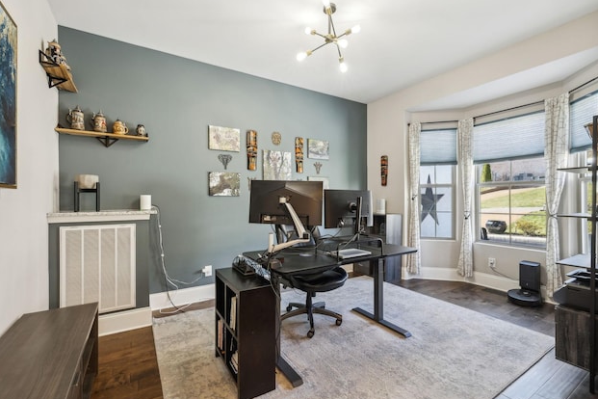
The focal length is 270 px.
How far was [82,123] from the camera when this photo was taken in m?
2.60

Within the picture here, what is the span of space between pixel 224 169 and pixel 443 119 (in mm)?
3450

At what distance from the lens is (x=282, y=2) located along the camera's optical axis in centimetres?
234

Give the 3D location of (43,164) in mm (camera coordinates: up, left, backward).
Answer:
(284, 2063, -2165)

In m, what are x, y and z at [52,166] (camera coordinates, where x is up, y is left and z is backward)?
(0.30, 2.22, -2.41)

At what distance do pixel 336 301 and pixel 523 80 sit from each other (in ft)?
11.2

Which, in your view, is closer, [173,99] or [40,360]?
[40,360]

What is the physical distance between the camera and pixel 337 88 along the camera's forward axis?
165 inches

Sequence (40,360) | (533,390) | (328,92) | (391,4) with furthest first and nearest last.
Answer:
1. (328,92)
2. (391,4)
3. (533,390)
4. (40,360)

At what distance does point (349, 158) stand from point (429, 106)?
4.75ft

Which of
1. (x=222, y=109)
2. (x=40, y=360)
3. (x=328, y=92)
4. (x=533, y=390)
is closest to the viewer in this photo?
(x=40, y=360)

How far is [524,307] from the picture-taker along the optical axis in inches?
120

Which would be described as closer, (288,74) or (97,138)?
(97,138)

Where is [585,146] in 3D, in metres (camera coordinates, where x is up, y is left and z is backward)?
(0.57, -3.04, -2.83)

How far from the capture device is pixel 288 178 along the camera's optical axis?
400 cm

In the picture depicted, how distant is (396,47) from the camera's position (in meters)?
3.05

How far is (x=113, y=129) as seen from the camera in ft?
9.13

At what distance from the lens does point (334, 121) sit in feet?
14.9

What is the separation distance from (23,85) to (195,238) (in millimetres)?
2040

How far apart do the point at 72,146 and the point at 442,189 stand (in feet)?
16.0

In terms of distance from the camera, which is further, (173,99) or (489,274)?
(489,274)

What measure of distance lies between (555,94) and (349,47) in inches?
100

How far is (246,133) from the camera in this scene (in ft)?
12.0
